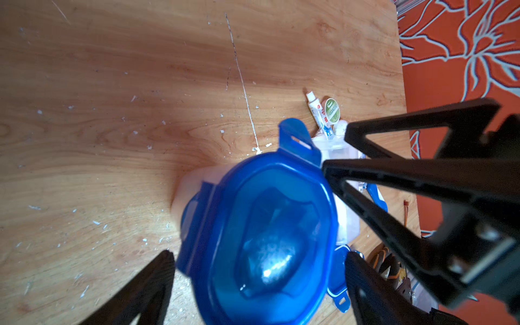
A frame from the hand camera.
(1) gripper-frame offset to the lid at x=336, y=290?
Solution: 13.0 cm right, 25.2 cm down, 12.4 cm forward
